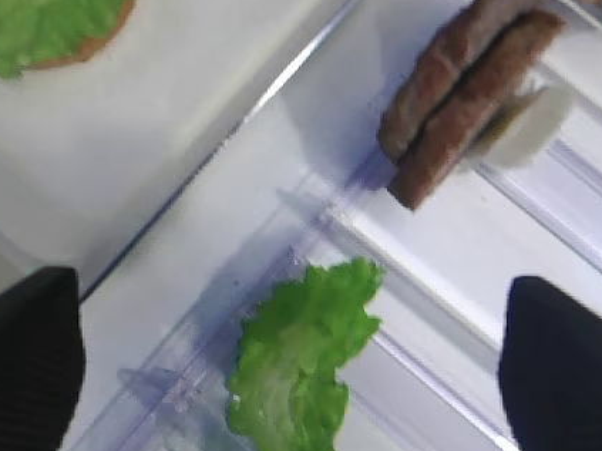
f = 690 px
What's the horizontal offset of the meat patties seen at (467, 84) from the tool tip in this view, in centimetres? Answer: It comes to 5.5 cm right.
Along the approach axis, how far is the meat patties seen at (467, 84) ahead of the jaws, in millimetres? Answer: About 116 mm, forward only.
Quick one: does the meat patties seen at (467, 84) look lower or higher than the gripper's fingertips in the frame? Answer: The meat patties seen at (467, 84) is higher in the frame.
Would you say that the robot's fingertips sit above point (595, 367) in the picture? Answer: Yes.
